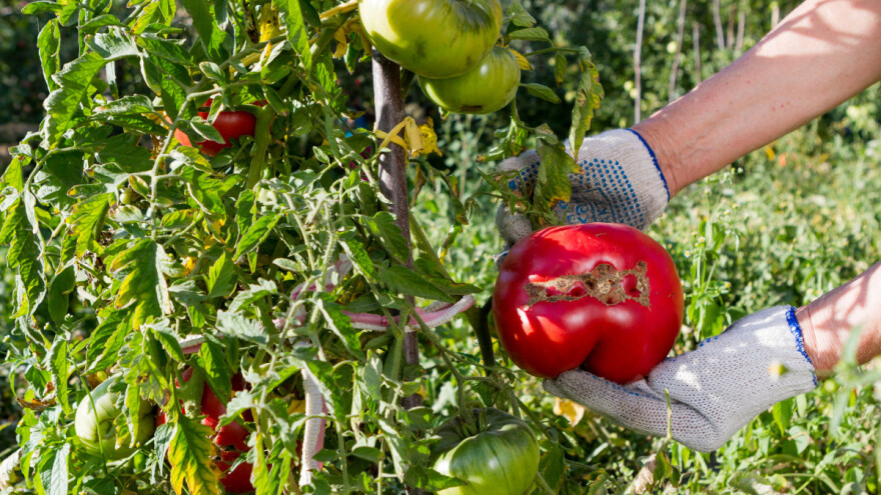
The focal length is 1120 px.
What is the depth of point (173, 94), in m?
0.604
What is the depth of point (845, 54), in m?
0.913
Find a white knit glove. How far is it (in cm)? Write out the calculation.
Pixel: (706, 382)
Opposite edges: (546, 390), (808, 358)
Span in the image = sqrt((808 - 546)^2 + (390 - 358)^2) = 264 px
Physical span ≈ 18.4 cm
Depth = focal length * physical span / span in the image = 1120 * 18.4 / 264 = 78.1 cm
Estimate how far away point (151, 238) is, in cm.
56.7
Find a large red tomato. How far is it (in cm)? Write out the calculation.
Pixel: (589, 301)
Opposite edges: (493, 299), (681, 303)
Span in the image = sqrt((681 - 493)^2 + (303 - 299)^2) = 188 px
Physical span ≈ 12.4 cm
Depth = focal length * physical span / span in the image = 1120 * 12.4 / 188 = 73.9 cm
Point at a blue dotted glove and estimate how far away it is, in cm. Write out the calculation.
Pixel: (598, 185)
Opposite edges: (500, 209), (662, 175)
Span in the image = sqrt((662 - 500)^2 + (209 - 175)^2) = 166 px
Physical span ≈ 13.1 cm
Depth = focal length * physical span / span in the image = 1120 * 13.1 / 166 = 88.4 cm
